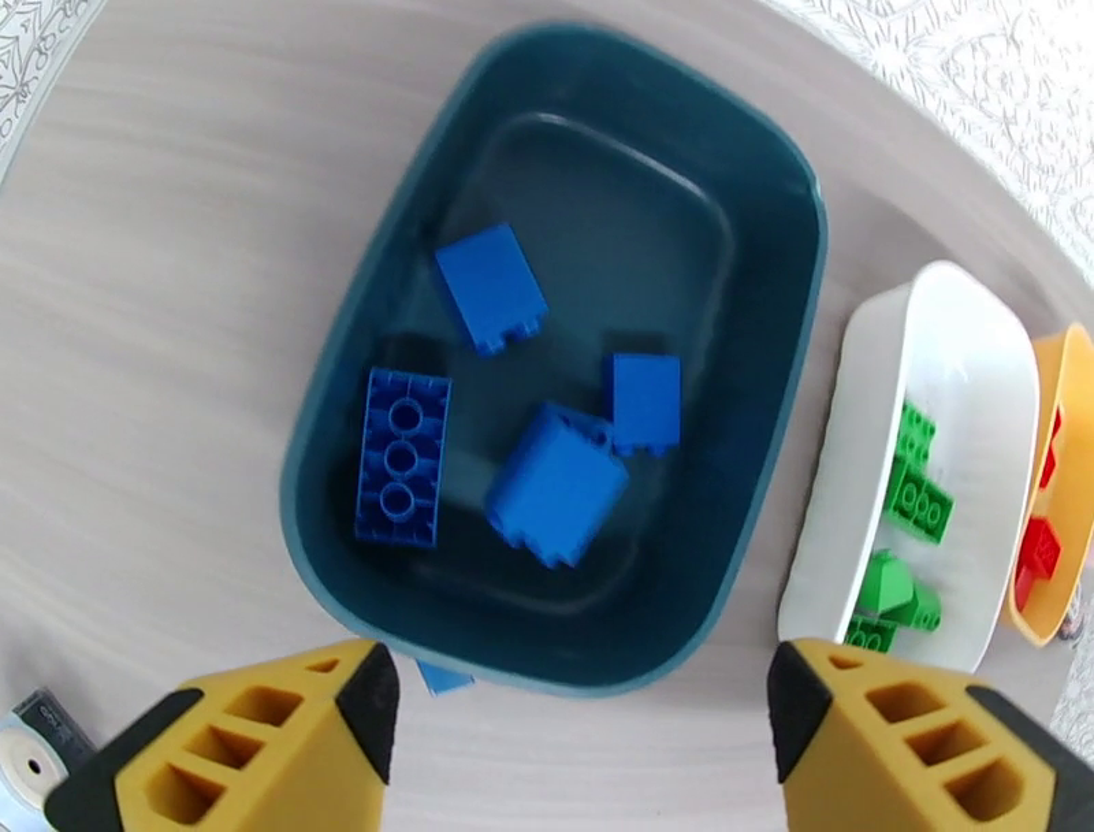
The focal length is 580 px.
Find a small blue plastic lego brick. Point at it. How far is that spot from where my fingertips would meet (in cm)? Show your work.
Where the fingertips would meet: pixel (576, 688), depth ~ 9.0 cm
Small blue plastic lego brick: pixel (491, 283), depth ~ 21.9 cm
Forward = object depth - fingertip depth = 21.9 - 9.0 = 12.9 cm
Right of the fingertips ~ -3.0 cm
Down from the fingertips ~ -9.5 cm
Total distance = sqrt(forward**2 + right**2 + down**2) = sqrt(12.9**2 + (-3.0)**2 + (-9.5)**2) = 16.3 cm
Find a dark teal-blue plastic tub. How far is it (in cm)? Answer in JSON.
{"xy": [662, 210], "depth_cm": 26.6}
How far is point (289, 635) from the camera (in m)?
0.215
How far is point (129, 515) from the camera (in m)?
0.195
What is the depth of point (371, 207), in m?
0.233
